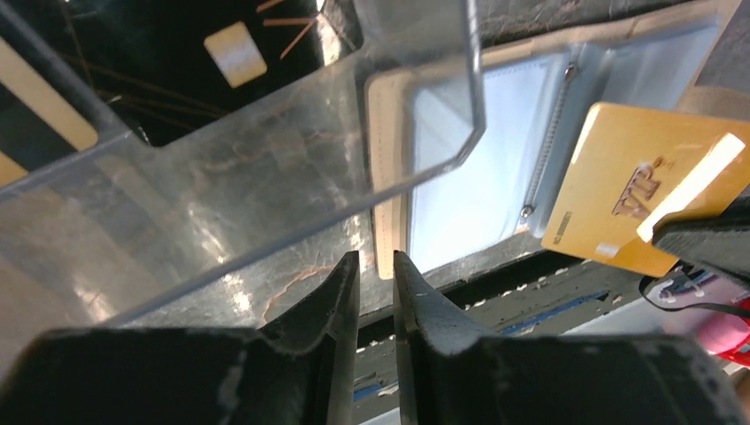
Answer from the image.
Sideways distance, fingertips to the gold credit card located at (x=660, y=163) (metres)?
Approximately 0.099 m right.
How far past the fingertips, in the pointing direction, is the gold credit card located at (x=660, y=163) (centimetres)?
Approx. 1.6 cm.
